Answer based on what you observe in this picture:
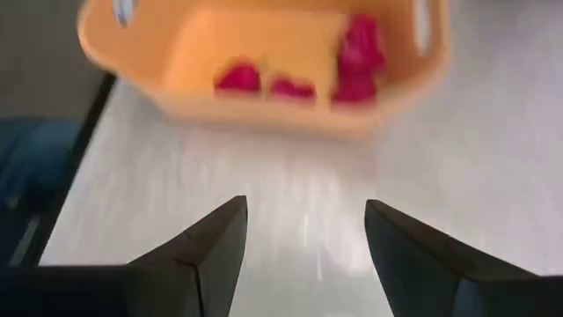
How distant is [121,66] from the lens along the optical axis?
0.160 metres

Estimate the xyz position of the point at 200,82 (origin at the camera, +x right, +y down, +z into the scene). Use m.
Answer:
(-0.069, -0.065, 0.236)

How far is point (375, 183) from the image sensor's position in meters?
0.201

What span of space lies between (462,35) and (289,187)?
20.2cm

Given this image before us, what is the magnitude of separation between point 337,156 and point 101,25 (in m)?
0.172

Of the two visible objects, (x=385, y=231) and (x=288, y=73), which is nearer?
(x=385, y=231)

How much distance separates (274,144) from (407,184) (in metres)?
0.099

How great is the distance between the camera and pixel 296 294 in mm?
177

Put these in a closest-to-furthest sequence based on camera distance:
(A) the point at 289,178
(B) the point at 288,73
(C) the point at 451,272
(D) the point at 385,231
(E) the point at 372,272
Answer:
(C) the point at 451,272, (D) the point at 385,231, (E) the point at 372,272, (A) the point at 289,178, (B) the point at 288,73

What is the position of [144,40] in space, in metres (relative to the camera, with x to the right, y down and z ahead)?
(-0.103, -0.090, 0.210)

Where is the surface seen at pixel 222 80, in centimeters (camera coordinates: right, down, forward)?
(-4.8, -6.2, 22.1)

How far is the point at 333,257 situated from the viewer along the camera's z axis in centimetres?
18.4

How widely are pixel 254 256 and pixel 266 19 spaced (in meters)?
0.199

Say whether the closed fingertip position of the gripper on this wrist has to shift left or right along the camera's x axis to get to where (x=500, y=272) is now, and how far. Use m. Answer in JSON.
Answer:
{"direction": "right", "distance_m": 0.034}

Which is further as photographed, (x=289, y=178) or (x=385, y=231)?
(x=289, y=178)

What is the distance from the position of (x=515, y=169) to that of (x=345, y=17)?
0.174 meters

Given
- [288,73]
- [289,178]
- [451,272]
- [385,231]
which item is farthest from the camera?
[288,73]

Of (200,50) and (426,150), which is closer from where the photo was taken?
(426,150)

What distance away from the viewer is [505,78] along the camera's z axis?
227 millimetres

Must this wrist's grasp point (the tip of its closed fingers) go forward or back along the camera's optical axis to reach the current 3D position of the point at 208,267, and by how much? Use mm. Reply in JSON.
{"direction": "back", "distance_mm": 45}

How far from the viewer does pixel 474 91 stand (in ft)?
0.736

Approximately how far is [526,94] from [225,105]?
0.760 ft

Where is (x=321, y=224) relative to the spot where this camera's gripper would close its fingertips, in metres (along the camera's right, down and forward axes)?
(0.015, 0.024, 0.083)

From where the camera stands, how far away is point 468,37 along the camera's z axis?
244 mm

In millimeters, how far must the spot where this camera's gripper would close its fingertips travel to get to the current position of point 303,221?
87

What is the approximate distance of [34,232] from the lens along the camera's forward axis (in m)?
0.199

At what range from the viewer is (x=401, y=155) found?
207 millimetres
